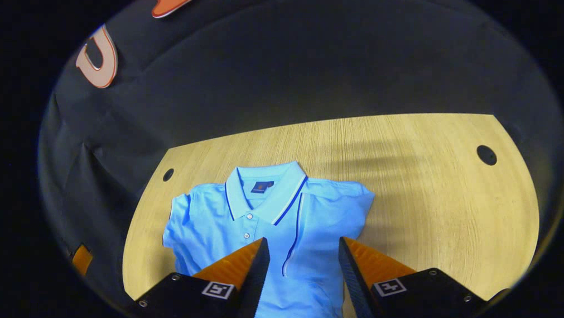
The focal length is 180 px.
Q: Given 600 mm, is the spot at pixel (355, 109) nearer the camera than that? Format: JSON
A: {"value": true}
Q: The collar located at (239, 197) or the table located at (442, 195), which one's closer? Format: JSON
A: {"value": "table"}
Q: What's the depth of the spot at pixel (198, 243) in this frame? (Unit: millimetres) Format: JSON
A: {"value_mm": 283}
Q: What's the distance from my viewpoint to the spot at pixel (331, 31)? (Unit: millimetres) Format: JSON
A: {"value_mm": 185}
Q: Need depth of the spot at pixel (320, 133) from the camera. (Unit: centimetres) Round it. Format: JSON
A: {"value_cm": 37}
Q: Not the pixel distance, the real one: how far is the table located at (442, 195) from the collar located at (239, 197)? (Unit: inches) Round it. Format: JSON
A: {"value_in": 14}
